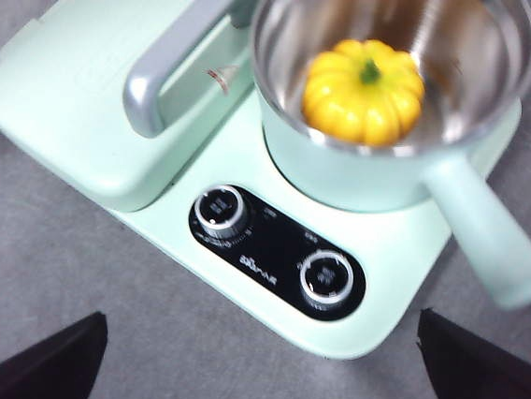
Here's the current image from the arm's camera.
**What planar move lines the claw up with the small steamer, no forward motion in millimeters? Roughly is fine. Answer in JSON. Count right and down as positive.**
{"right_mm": 49, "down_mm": -12}

**how far forward along the approach axis is the small steamer relative to the finger tips
Use millimeters. Roughly is fine. Answer in JSON.**
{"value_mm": 131}

**how much further does the gripper need to advance to be level with the pumpkin
Use millimeters. Roughly is fine. Answer in JSON.**
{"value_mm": 170}

**teleop check: sideways distance from claw to the pumpkin in millimeters? Roughly is fine. Answer in JSON. Use signs: + is right.**
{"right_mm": 63}

**by how far is the pumpkin above or below the gripper axis in the wrist cam image
Use millimeters. Roughly is fine. Answer in JSON. Positive means down.**
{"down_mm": -54}

